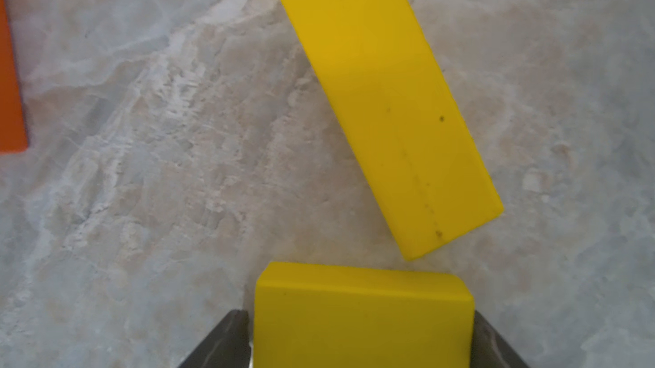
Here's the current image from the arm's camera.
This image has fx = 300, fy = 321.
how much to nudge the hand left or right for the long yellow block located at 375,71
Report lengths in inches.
0.2 in right

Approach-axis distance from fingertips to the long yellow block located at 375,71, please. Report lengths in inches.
approx. 0.8 in

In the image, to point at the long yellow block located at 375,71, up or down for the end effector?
up

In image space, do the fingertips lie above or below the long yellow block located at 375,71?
below

